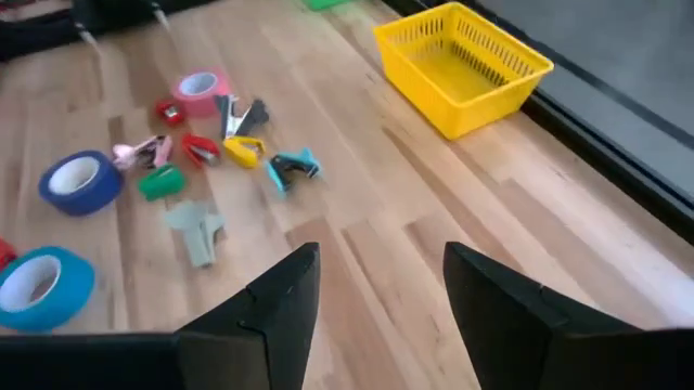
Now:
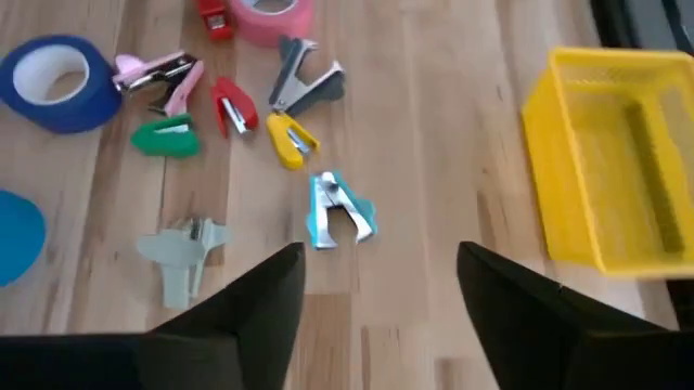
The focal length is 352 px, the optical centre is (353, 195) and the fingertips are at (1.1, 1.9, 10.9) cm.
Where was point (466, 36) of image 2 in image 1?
[334, 58]
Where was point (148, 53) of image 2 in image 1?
[133, 142]
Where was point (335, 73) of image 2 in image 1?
[256, 101]
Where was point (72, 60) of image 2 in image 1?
[85, 164]
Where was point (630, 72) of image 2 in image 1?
[433, 24]
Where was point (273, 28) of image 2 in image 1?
[208, 98]
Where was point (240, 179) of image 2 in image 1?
[219, 187]
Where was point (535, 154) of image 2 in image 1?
[406, 92]
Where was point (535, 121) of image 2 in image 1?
[394, 76]
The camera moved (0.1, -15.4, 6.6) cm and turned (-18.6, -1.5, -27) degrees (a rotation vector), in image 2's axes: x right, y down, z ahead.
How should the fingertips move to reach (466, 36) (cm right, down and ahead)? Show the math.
Same point in image 1: (334, 58)
Lens distortion: small
Without the rotation = (334, 58) rotated by (18.6, 1.5, 27) degrees = (448, -84)
Shift in y = -84 - 36 = -120 px
Pixels from centre = -84 - 195 = -279 px
Depth = (focal length * move down - pixels from centre * move ahead) / shift = (352 * (-15.4) - (-279) * 6.6) / (-120) = (-5420.8 - (-1841.4)) / (-120) = -3579.4 / (-120) = 29.8 cm
Right of the camera ~ 9.7 cm
Down from the camera ~ -13.7 cm
Offset = (right, down, depth) - fingertips = (9.7, -13.7, 29.8) - (1.1, 1.9, 10.9) = (8.6, -15.6, 18.9) cm
Between the fingers? no
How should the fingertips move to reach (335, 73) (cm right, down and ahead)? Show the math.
Same point in image 1: (256, 101)
Lens distortion: small
Without the rotation = (256, 101) rotated by (18.6, 1.5, 27) degrees = (341, -74)
Shift in y = -74 - 73 = -147 px
Pixels from centre = -74 - 195 = -269 px
Depth = (focal length * move down - pixels from centre * move ahead) / shift = (352 * (-15.4) - (-269) * 6.6) / (-147) = (-5420.8 - (-1775.4)) / (-147) = -3645.4 / (-147) = 24.8 cm
Right of the camera = (x - centre x) * depth / focal length = (335 - 353) * 24.8 / 352 = -1.3 cm
Down from the camera = (y - centre y) * depth / focal length = (73 - 195) * 24.8 / 352 = -8.6 cm
Offset = (right, down, depth) - fingertips = (-1.3, -8.6, 24.8) - (1.1, 1.9, 10.9) = (-2.4, -10.5, 13.9) cm
Between the fingers? no
